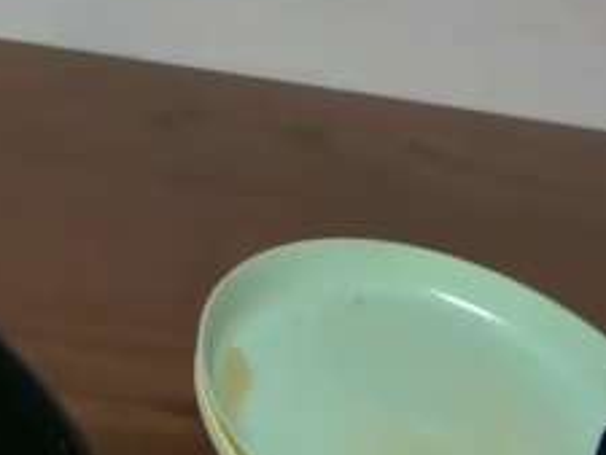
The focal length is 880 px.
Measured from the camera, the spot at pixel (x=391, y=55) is 60.7 cm away.
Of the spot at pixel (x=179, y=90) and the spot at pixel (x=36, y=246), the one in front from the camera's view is the spot at pixel (x=36, y=246).
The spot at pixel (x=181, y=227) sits 45.8 cm from the camera.
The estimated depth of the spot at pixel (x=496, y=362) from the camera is 40.8 cm.
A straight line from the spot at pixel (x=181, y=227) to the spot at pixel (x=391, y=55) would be 22.6 cm long.
